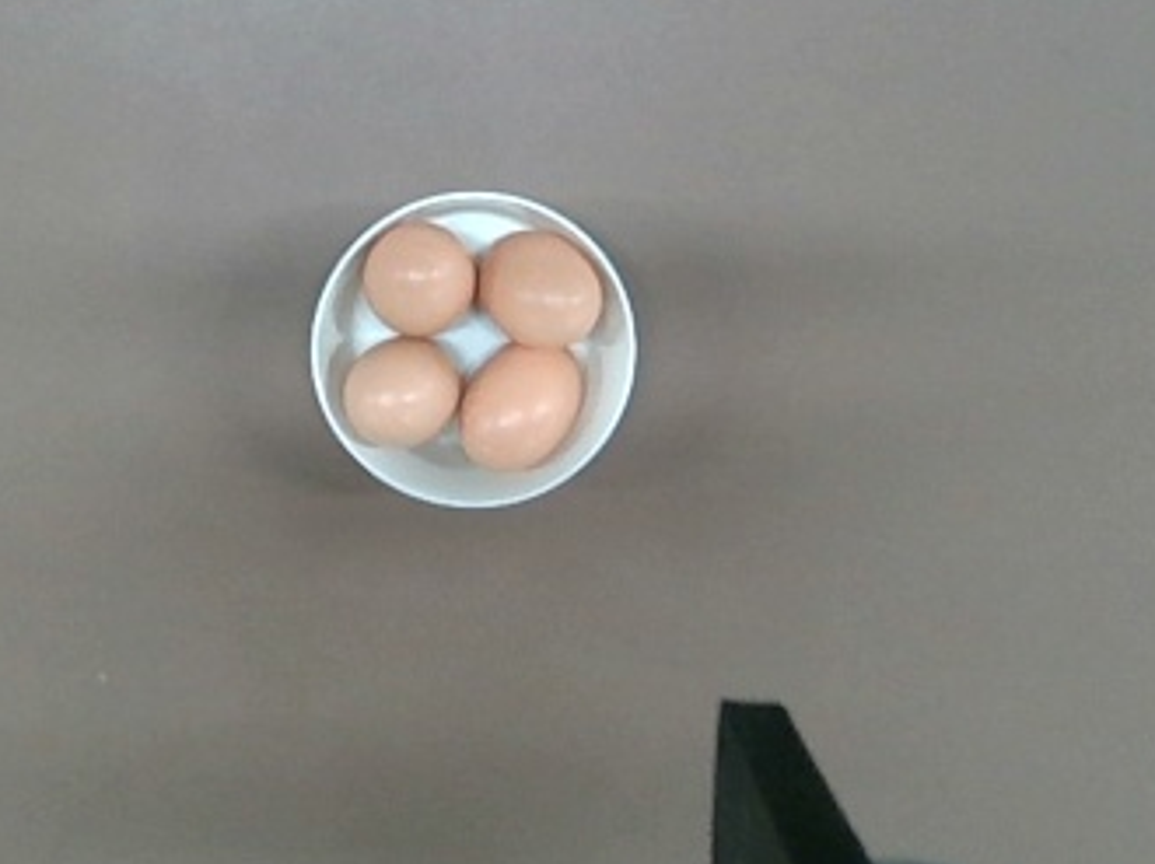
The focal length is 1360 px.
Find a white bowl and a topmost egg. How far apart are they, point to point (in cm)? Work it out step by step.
White bowl: at (428, 473), depth: about 51.9 cm
Topmost egg: at (421, 274), depth: about 49.2 cm
Gap across the image: about 7.7 cm
Depth gap = 51.9 - 49.2 = 2.7 cm
Total distance = sqrt(gap across the image^2 + depth gap^2) = sqrt(7.7^2 + 2.7^2) = 8.2 cm
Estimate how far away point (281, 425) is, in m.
0.553
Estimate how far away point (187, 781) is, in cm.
57.6
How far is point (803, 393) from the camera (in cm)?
54.9
